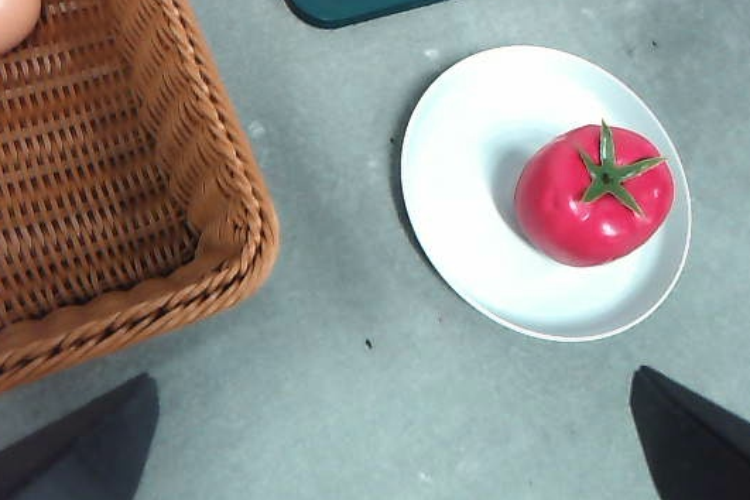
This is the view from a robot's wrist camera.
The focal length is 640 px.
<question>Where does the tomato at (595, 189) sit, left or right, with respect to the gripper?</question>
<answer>right</answer>
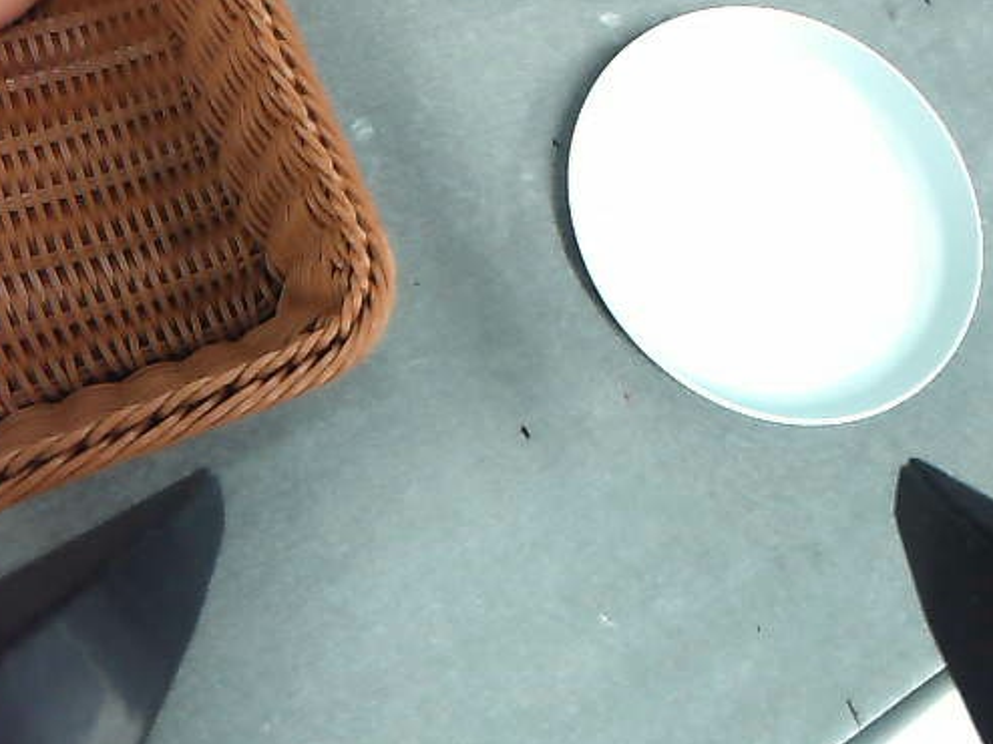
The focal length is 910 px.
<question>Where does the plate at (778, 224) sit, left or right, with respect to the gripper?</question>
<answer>right</answer>
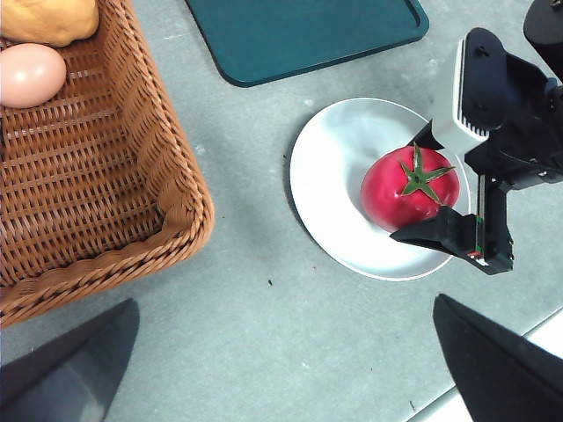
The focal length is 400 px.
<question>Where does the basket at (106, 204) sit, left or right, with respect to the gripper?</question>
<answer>left</answer>
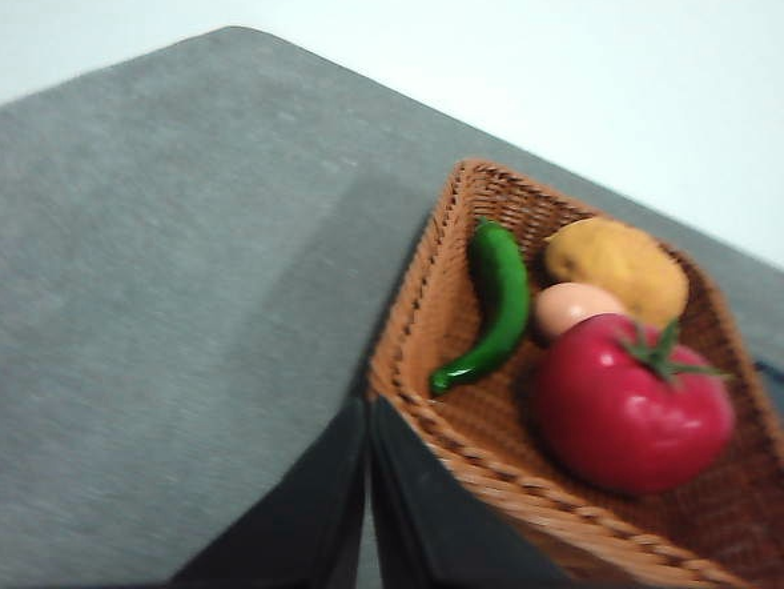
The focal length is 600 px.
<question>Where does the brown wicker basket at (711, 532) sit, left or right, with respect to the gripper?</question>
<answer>right</answer>
